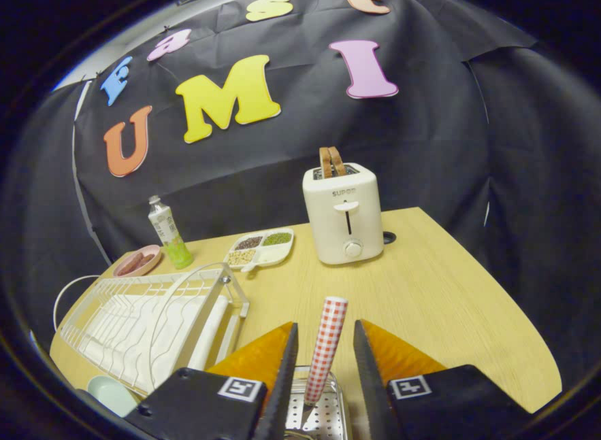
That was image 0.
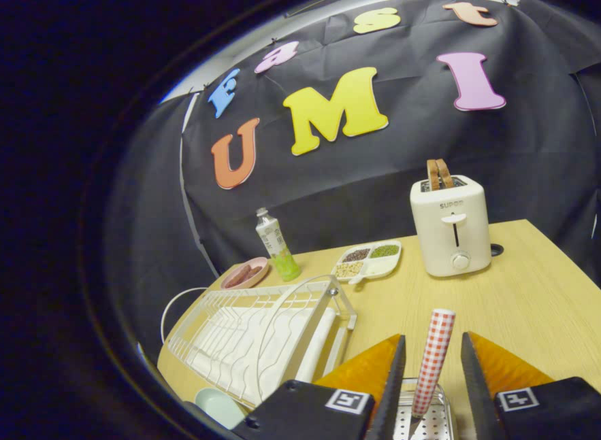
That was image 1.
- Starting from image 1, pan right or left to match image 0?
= right
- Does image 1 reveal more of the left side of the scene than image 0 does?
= yes
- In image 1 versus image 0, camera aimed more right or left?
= left
